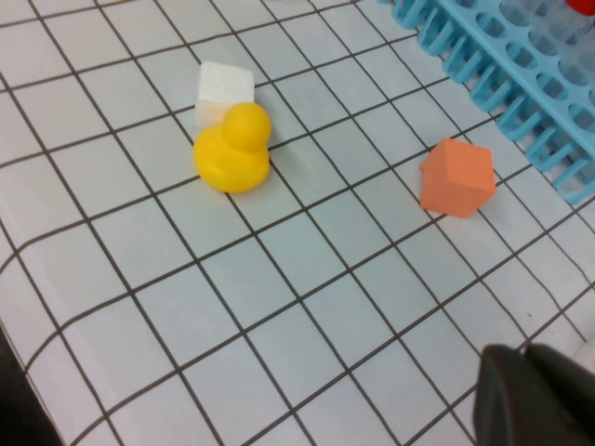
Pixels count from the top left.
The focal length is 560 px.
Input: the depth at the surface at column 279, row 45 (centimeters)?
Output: 42 cm
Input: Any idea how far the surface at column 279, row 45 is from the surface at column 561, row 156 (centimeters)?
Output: 22 cm
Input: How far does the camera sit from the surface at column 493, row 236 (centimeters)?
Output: 39 cm
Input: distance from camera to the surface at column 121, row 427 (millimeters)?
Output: 268 mm
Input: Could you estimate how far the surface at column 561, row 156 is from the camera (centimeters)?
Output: 41 cm
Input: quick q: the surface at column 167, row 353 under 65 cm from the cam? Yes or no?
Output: yes
